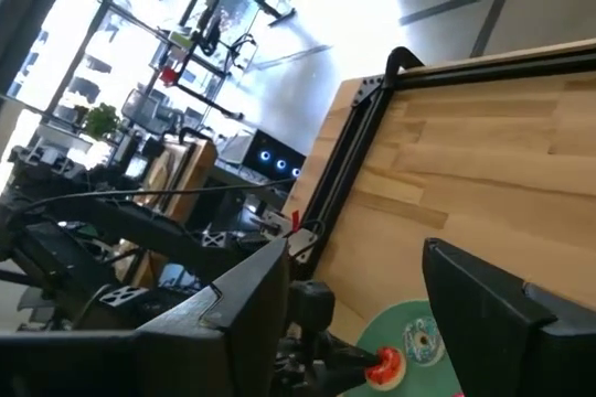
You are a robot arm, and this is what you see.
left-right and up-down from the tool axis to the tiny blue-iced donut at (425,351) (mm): 88 to the right and 222 down
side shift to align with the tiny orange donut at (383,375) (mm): 48 to the right
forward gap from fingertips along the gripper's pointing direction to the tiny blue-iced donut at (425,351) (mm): 193
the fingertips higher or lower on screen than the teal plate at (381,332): higher
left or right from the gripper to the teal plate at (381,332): right
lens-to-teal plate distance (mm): 418
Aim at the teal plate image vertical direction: down
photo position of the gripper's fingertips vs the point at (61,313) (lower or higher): higher
